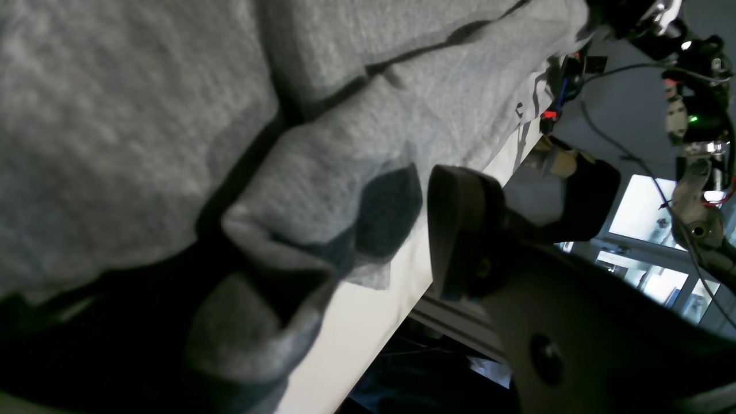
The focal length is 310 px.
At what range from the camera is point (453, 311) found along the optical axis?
0.390 m

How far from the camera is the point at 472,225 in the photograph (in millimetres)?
70

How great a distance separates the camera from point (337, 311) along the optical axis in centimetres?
18.0
